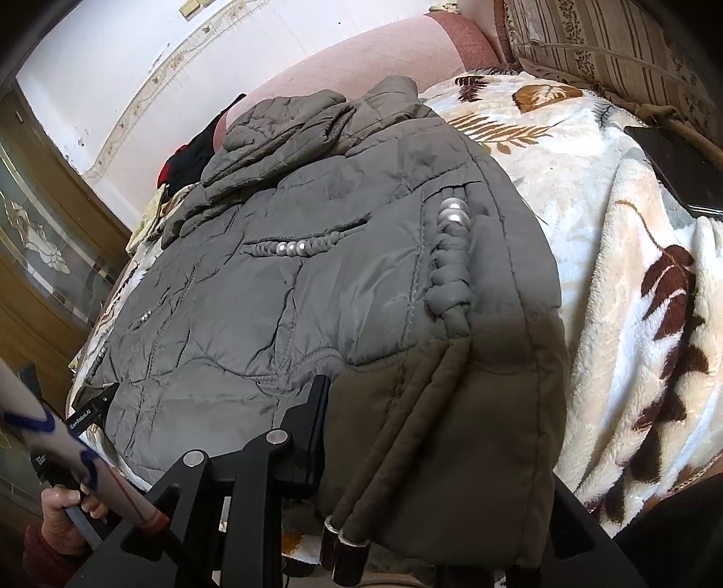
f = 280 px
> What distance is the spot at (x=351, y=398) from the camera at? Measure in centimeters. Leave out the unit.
8.2
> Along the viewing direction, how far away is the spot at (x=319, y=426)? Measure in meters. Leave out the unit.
0.082
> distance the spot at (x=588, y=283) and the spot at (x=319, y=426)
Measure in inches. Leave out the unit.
4.9
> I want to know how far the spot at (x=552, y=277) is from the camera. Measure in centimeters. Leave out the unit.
7.1
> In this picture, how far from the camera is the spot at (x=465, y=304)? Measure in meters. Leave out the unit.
0.077
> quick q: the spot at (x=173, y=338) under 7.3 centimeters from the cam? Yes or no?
No
